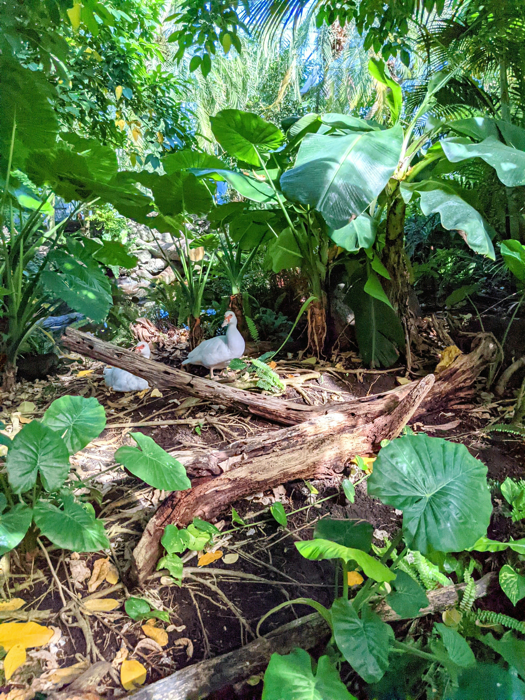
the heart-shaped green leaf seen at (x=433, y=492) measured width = 0.4 m.
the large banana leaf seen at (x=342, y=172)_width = 0.5 m.
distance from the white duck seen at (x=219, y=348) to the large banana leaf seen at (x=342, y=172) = 1.6 m.
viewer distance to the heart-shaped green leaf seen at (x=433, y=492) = 1.8 m.
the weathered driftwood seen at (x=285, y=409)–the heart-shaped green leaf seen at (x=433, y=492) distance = 1.4 m.
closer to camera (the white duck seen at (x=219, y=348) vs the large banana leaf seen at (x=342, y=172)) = The large banana leaf.
